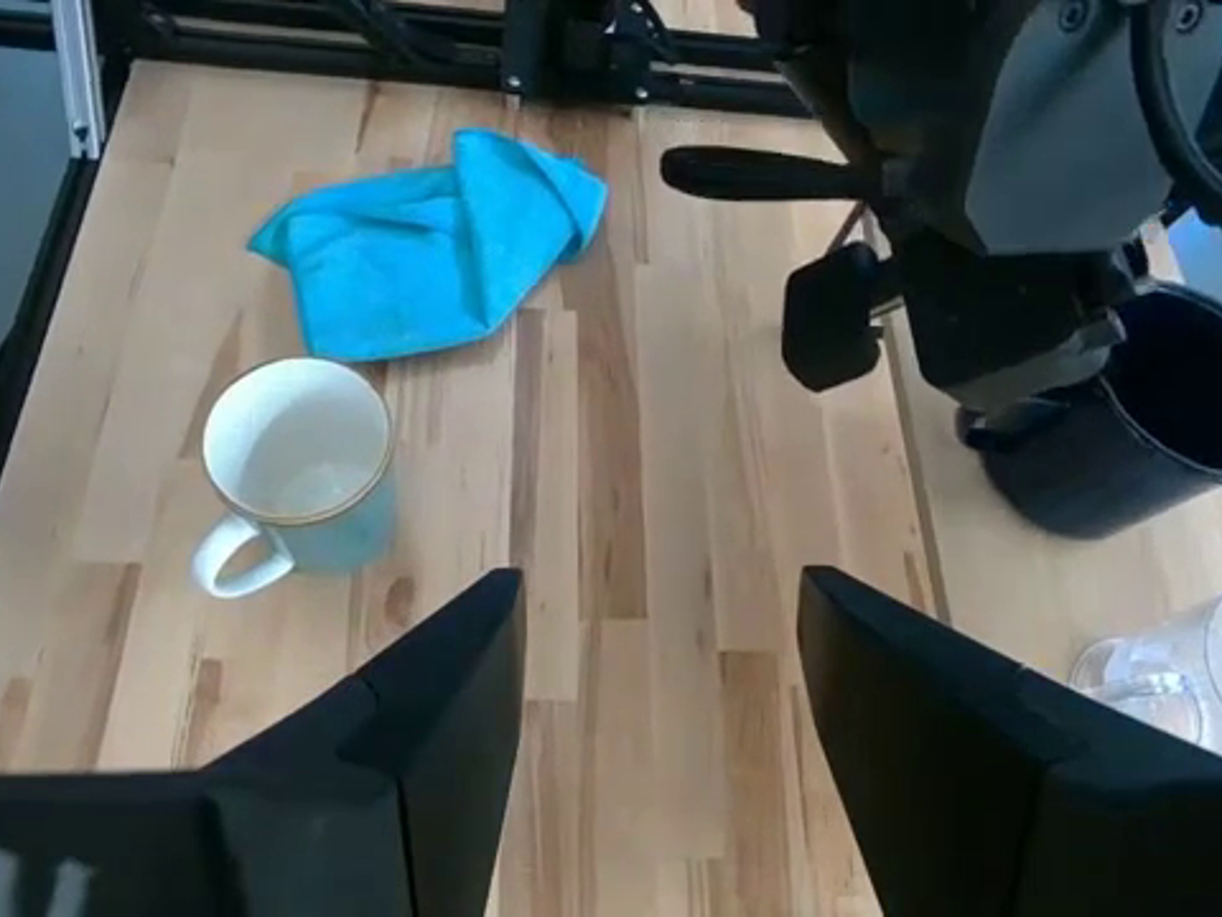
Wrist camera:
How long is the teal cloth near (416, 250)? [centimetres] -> 24.5
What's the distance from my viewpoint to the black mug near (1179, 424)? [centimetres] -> 39.7
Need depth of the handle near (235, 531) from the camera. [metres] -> 0.414
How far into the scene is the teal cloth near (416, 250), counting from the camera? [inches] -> 23.7
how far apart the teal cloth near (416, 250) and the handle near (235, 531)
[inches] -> 10.7
